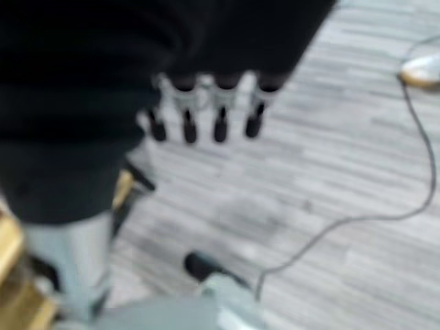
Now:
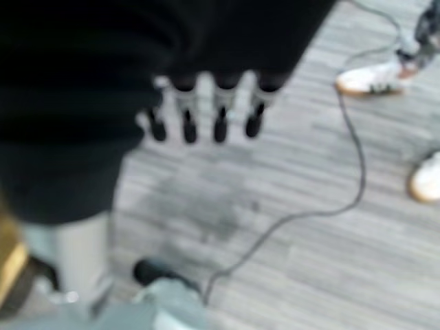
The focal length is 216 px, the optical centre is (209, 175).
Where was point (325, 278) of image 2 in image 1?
[387, 286]
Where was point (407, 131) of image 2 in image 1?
out of view
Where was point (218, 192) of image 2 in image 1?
[266, 190]
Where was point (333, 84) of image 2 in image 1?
[397, 75]
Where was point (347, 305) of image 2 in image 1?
[411, 317]
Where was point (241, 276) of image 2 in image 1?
[291, 277]
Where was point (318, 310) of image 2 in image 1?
[378, 320]
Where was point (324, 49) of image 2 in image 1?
[384, 36]
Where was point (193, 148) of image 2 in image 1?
[239, 145]
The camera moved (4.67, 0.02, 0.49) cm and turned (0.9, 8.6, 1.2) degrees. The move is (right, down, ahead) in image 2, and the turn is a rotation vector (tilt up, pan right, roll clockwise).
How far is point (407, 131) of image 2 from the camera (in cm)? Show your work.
Same point in image 1: out of view, so can't triangulate
Depth by eye ≈ 72.0 cm
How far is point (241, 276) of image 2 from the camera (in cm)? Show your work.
Same point in image 1: (291, 277)
Lens distortion: small
With the camera's turn undone = (291, 277) rotated by (-0.9, -8.6, -1.2) degrees = (258, 275)
Disparity in x = 258 - 241 = 17 px
Pixels from centre = 258 - 209 = 49 px
Depth = (focal length * move right - pixels from centre * move ahead) / disparity = (216 * 4.67 - 49 * 0.49) / 17 = (1008.72 - 24.01) / 17 = 984.71 / 17 = 57.9 cm
